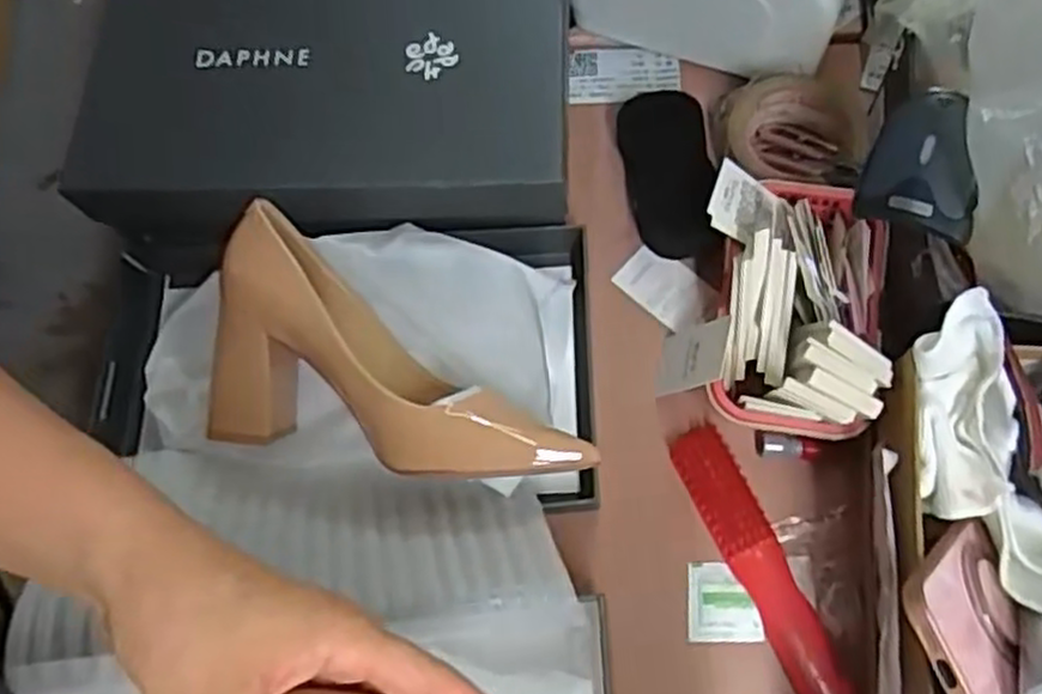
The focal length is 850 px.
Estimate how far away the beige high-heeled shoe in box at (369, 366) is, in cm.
50.9
